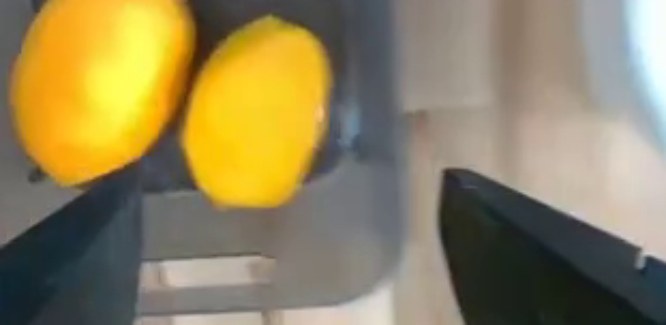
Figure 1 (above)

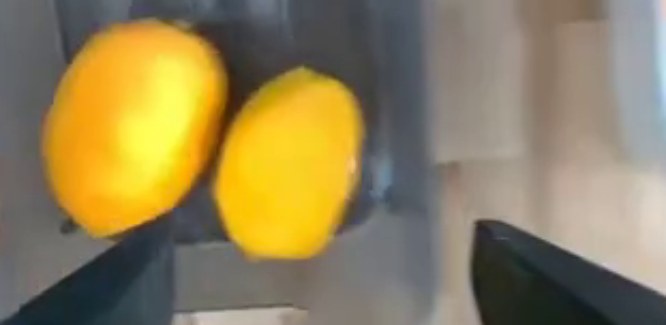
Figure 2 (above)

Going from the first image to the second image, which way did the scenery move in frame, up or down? down
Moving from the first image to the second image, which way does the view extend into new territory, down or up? up
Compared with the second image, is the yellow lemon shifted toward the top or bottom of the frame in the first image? top
